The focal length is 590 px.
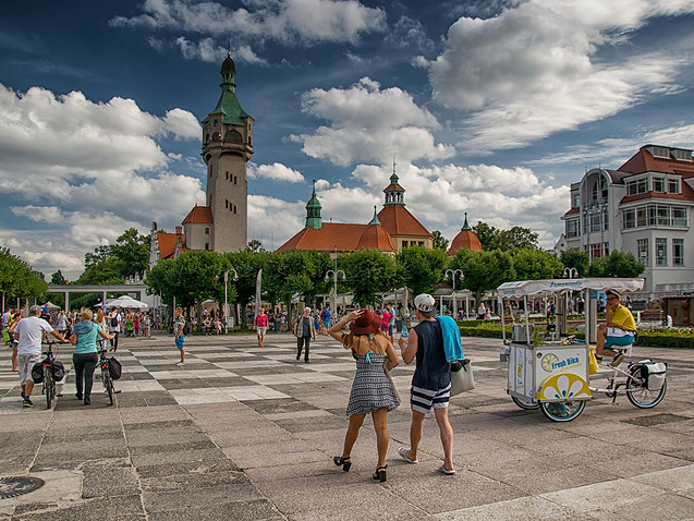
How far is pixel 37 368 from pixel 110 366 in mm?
1186

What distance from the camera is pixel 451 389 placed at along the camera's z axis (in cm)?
636

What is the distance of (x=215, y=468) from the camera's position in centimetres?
637

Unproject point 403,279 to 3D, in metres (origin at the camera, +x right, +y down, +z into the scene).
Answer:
(5.46, 1.85, 56.89)

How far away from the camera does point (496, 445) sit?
287 inches

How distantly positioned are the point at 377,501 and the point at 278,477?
1.24 meters

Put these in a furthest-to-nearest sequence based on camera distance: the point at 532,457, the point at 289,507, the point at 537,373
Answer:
the point at 537,373 → the point at 532,457 → the point at 289,507

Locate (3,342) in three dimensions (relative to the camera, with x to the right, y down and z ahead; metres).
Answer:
(-17.93, 4.30, 30.32)

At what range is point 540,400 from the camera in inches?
325

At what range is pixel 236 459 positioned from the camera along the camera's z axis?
6.73 meters

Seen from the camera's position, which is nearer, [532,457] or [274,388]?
[532,457]

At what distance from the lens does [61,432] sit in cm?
820

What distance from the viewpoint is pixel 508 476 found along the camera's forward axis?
19.6 ft

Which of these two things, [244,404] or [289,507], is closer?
[289,507]

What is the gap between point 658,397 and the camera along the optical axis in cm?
940

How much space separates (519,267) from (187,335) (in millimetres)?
35473

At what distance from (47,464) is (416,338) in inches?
170

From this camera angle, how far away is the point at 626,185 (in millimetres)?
63464

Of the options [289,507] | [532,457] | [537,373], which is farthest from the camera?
[537,373]

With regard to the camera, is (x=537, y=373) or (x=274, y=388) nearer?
(x=537, y=373)

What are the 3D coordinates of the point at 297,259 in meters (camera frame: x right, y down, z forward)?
(-3.86, -0.03, 46.14)

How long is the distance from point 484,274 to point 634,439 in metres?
52.7

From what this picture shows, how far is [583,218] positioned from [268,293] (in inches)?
1572
